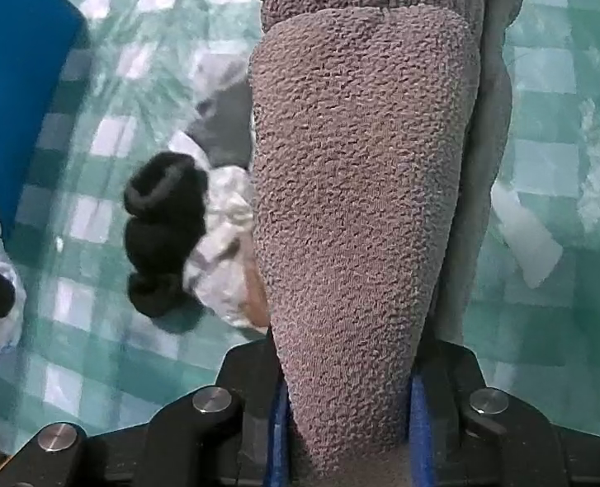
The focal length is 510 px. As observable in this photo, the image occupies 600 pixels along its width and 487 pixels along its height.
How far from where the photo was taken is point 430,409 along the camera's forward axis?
80 millimetres

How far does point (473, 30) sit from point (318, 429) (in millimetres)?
84

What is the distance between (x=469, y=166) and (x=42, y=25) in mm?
366

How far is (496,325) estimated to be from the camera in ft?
0.778

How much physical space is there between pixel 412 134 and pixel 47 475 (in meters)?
0.083

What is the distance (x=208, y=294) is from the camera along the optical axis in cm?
26.5

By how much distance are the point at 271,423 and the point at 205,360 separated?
212mm

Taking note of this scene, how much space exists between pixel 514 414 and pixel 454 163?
0.047 meters

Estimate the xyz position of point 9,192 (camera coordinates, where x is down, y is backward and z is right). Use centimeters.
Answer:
(-3.2, -34.8, -22.6)

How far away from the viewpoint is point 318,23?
8.9 centimetres

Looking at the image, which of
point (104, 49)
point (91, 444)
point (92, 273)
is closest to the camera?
point (91, 444)

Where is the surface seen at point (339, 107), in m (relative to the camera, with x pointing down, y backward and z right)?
(-0.024, -0.089, 0.007)

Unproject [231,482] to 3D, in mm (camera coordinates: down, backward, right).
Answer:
(36, -71, -11)

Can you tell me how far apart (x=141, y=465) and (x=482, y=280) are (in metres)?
0.210

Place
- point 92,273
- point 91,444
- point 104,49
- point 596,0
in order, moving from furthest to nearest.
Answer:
1. point 104,49
2. point 92,273
3. point 596,0
4. point 91,444

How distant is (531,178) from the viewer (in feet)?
0.801

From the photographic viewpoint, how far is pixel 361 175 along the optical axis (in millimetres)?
89

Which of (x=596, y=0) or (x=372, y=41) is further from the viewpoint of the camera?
(x=596, y=0)

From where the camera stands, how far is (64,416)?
1.009 ft

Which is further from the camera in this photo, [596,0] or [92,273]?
[92,273]

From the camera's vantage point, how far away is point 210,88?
10.46 inches

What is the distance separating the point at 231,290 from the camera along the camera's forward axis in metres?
0.259
